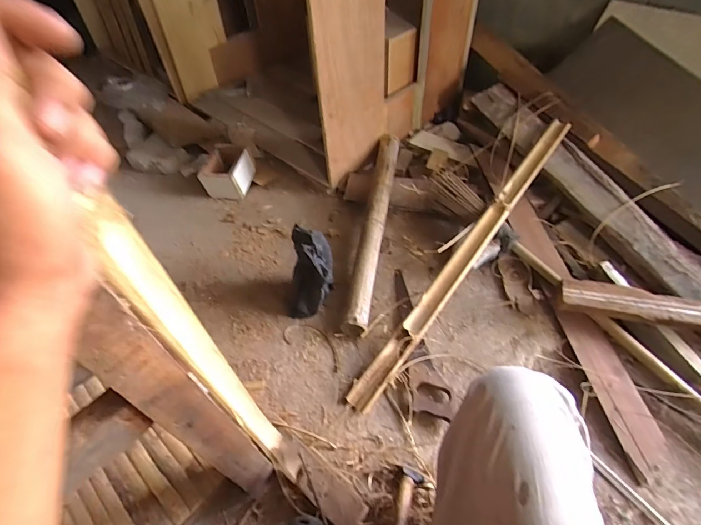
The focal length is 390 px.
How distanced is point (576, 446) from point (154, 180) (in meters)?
1.452

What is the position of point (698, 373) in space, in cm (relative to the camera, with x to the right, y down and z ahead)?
(72.7, 23.2, 80.7)

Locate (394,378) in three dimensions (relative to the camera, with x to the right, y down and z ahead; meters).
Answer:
(0.096, 0.252, 0.835)

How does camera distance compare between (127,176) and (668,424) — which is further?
(127,176)

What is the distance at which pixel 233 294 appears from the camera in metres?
1.049

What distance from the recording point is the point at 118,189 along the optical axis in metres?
1.342

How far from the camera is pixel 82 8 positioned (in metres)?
1.952

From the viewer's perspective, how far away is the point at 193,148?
4.691ft

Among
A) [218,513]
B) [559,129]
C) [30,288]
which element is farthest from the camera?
[559,129]

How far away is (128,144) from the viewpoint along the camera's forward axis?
1479mm

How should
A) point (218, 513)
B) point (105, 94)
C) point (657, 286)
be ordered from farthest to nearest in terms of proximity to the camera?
point (105, 94) → point (657, 286) → point (218, 513)

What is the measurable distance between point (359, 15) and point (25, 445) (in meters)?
1.116

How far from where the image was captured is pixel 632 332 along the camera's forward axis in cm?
84.8

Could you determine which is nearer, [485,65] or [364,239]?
[364,239]

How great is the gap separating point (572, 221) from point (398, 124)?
0.645 metres

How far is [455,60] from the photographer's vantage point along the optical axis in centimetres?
141.8

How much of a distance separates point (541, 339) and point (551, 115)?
693 millimetres

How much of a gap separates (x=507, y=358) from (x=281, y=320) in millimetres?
547

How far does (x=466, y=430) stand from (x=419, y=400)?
35.2 cm

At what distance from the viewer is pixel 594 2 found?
1206 mm

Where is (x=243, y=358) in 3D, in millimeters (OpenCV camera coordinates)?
(-255, 228, 920)

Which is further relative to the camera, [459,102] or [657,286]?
[459,102]

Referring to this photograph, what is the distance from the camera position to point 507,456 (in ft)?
1.352
